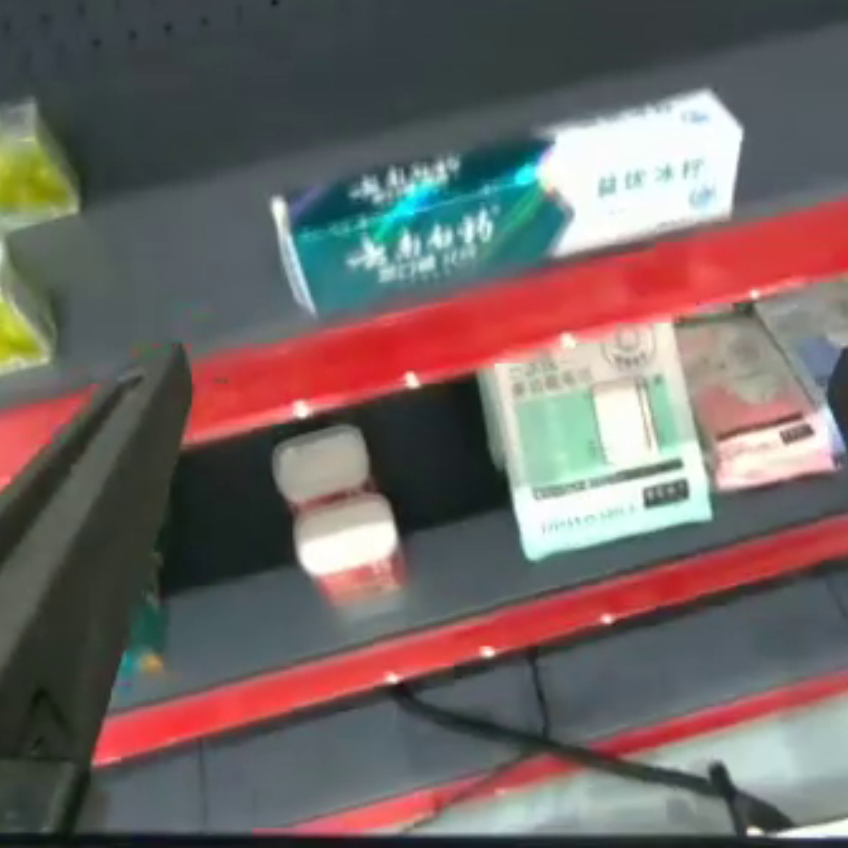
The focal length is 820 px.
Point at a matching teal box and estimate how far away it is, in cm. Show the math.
Position in the image: (506, 193)
Opposite edges: (281, 262), (742, 142)
Span in pixels = sqrt((742 - 281)^2 + (262 - 142)^2) = 476 px
Physical span: about 22.2 cm
Distance = focal length * physical span / span in pixels = 820 * 22.2 / 476 = 38.2 cm
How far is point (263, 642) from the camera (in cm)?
70.8
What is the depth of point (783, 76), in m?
0.458
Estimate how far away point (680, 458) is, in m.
0.735
